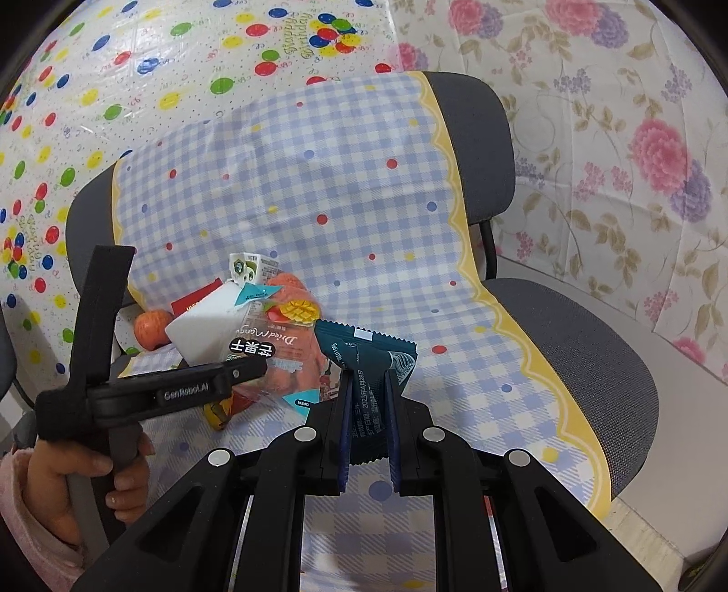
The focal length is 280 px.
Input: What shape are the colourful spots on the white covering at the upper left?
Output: Round
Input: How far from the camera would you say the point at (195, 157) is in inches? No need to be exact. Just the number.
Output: 12
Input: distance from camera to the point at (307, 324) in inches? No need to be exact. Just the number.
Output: 10
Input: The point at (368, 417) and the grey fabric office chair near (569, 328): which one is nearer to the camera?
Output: point at (368, 417)
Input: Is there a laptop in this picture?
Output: No, there is no laptop in view.
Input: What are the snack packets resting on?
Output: A checked cloth over chairs
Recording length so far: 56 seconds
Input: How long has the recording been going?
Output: 56 seconds
